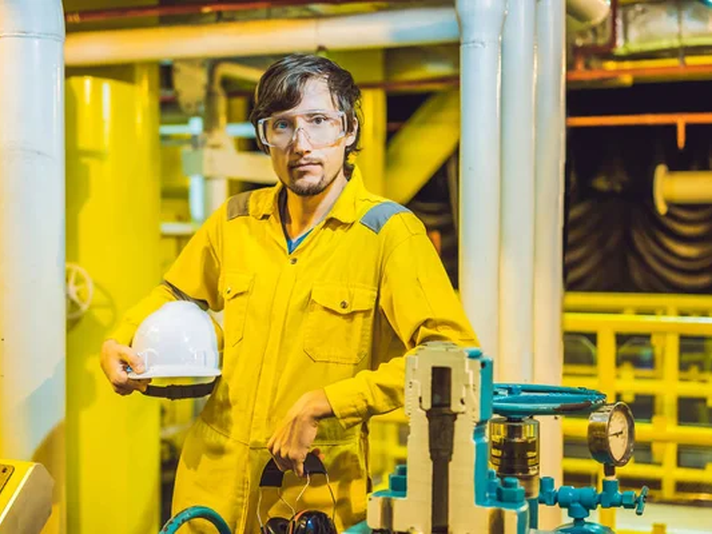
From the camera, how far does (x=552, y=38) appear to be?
3.77 metres

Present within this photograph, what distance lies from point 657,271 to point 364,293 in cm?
790

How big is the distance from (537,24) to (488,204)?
30.9 inches

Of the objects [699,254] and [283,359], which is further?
[699,254]

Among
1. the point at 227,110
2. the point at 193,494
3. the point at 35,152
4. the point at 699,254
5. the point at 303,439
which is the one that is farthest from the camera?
the point at 699,254

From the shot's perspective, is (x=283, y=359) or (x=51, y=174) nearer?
(x=283, y=359)

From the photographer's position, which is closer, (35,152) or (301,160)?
(301,160)

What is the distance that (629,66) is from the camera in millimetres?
6455

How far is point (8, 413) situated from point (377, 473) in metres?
2.88

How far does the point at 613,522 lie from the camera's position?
3.93 metres

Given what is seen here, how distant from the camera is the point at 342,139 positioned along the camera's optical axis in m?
2.35

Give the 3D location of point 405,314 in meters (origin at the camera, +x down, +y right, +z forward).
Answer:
(0.10, 0.10, 2.21)

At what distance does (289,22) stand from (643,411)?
5.65 m

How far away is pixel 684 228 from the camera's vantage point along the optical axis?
31.3ft

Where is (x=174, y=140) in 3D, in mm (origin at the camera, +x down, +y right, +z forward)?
(-837, -1205, 6980)

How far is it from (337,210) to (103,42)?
2133 mm

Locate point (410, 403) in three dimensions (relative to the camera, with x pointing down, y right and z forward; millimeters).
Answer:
(216, 86, 1655)

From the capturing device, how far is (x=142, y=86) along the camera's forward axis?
436 centimetres

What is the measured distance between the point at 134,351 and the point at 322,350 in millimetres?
437

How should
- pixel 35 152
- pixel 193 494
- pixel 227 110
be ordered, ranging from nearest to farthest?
pixel 193 494
pixel 35 152
pixel 227 110

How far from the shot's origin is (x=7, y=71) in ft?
10.2

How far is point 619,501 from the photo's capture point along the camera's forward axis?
2.18 meters

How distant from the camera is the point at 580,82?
6.06 m
